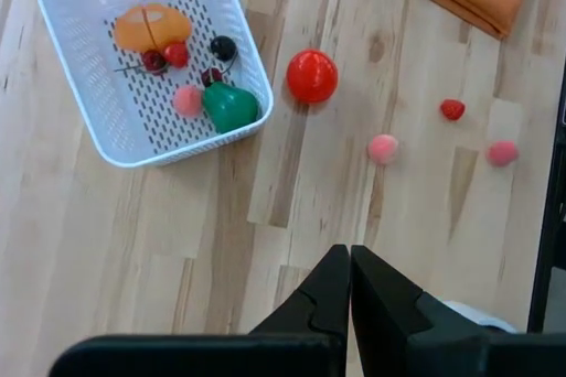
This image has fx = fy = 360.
Question: The red ball at (311, 75) or the small pink ball at (384, 143): which is wider in real life? Answer in JSON.
Answer: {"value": "red ball"}

Question: Horizontally in the photo, is the path from the small pink ball at (384, 143) to the cherry at (177, 54) to the right or to the left? Answer in JSON.
Answer: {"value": "left"}

Question: To get to the cherry at (177, 54), what vertical direction in the photo does the small pink ball at (384, 143) need to move in? Answer in JSON.
Answer: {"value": "up"}

Question: In image coordinates, is the red ball at (311, 75) located right or left of the white perforated plastic tub at (141, 133)? Answer in JSON.
Answer: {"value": "right"}

Question: To put the small pink ball at (384, 143) at the red ball at (311, 75), which way in the frame must it move? Answer with up or down. Answer in JSON.
Answer: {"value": "up"}

Question: On screen, is the white perforated plastic tub at (141, 133) positioned down or up compared with the red ball at (311, 75)? Answer in JSON.
Answer: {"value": "down"}

